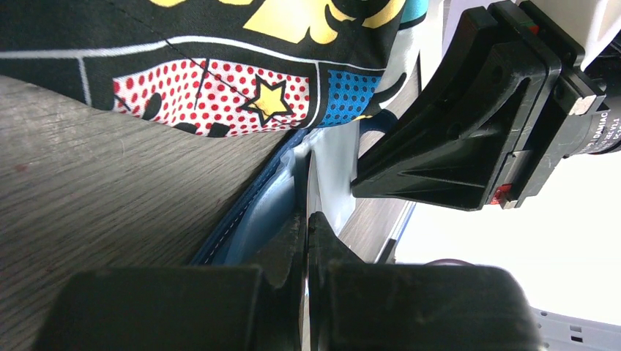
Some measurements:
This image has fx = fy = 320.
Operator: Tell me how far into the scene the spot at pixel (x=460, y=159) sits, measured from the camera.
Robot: 0.179 m
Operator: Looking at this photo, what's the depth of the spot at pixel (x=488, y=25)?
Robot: 0.148 m
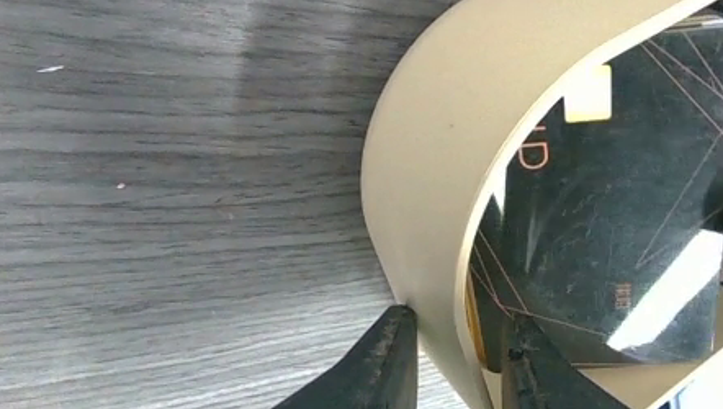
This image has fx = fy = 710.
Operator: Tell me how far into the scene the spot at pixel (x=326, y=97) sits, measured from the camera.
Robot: 0.134 m
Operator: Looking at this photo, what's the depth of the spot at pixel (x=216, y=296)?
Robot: 0.144 m
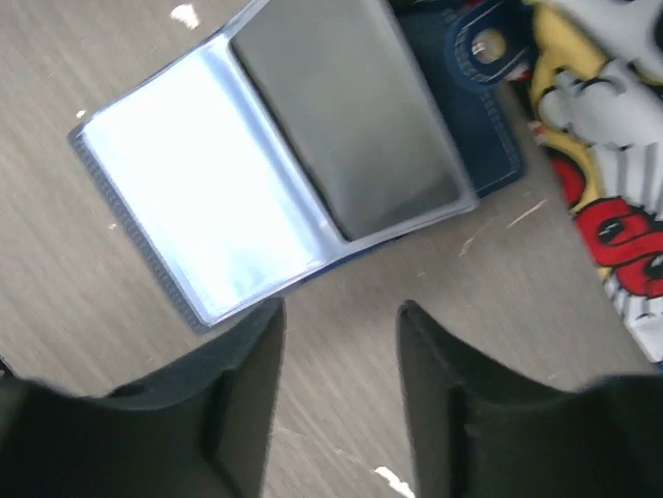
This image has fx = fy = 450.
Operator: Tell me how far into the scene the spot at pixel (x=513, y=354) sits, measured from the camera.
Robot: 0.191 m
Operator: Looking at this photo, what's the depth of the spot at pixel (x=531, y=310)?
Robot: 0.184 m
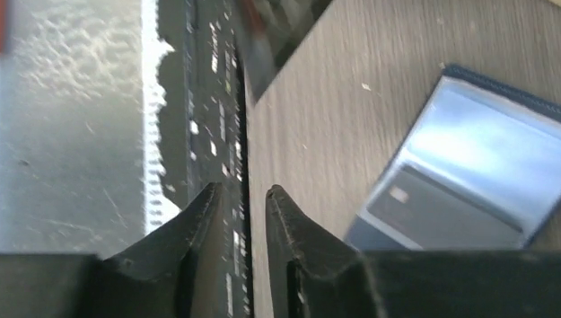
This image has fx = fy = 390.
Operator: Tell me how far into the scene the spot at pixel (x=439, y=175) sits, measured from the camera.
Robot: 0.288 m
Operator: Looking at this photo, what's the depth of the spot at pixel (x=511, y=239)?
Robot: 0.262 m
